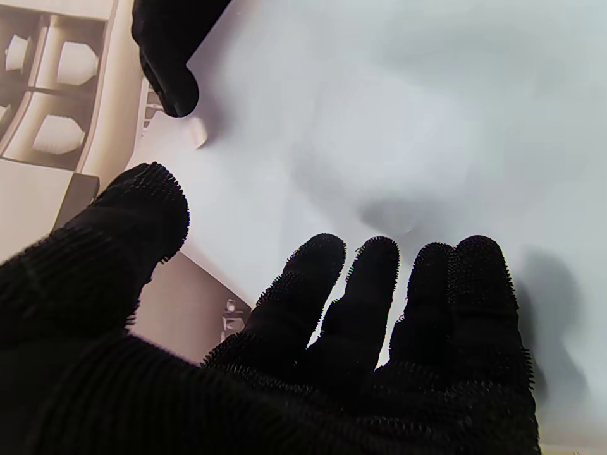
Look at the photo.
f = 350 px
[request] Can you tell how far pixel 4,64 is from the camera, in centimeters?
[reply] 67.6cm.
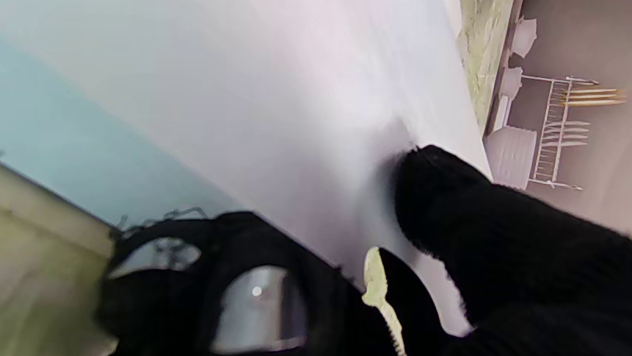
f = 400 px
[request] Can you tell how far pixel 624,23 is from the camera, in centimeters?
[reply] 63.8cm.
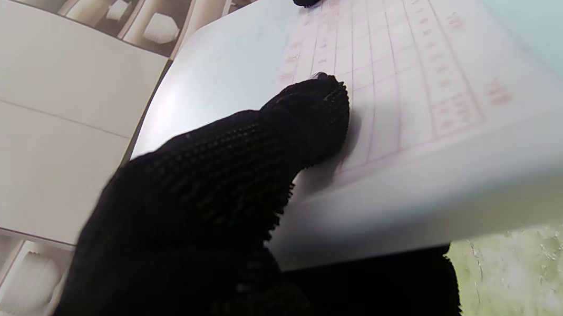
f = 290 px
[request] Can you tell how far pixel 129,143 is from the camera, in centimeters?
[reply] 60.7cm.
